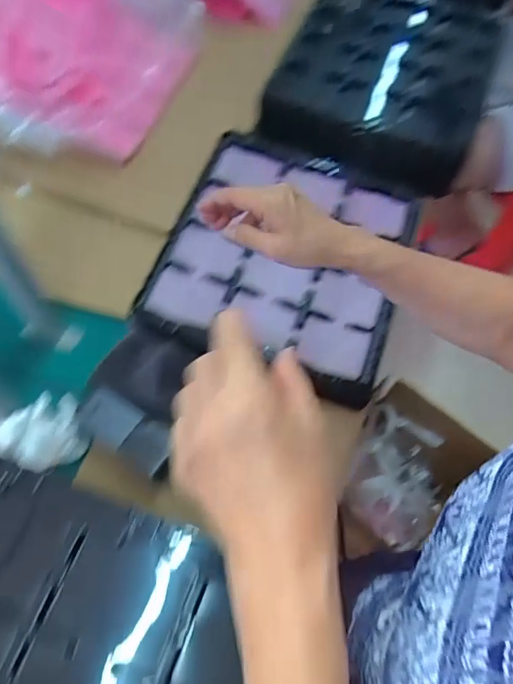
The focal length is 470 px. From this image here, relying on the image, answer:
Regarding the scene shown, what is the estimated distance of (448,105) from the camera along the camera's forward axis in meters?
0.771

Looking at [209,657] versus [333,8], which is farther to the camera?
[333,8]

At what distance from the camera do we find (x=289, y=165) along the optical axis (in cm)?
75.0

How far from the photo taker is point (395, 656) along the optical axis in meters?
0.250

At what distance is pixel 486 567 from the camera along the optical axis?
243 mm

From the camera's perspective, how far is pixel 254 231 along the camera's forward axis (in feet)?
1.497

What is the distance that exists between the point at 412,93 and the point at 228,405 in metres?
0.708

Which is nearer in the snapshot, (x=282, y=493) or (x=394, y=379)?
(x=282, y=493)

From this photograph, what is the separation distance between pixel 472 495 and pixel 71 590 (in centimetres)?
30.7

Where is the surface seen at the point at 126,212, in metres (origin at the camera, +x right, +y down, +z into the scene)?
(-0.278, -0.274, 1.030)

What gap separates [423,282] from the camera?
0.452 meters

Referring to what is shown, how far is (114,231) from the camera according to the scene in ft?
2.760

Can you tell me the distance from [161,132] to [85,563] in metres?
0.752

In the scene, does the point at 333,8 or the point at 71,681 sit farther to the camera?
the point at 333,8

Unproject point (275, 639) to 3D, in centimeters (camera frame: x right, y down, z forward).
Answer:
(0.9, 13.6, 20.5)

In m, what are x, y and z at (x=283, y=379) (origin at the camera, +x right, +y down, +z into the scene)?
(0.015, 0.022, 0.262)

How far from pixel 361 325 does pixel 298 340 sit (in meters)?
0.090

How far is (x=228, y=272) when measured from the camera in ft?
2.172

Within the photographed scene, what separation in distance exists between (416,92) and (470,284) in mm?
454

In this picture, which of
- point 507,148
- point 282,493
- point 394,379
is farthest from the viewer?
point 507,148

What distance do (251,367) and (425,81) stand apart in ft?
2.344

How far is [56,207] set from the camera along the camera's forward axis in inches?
30.10

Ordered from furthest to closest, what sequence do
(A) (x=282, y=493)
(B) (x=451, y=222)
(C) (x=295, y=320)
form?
(B) (x=451, y=222) > (C) (x=295, y=320) > (A) (x=282, y=493)
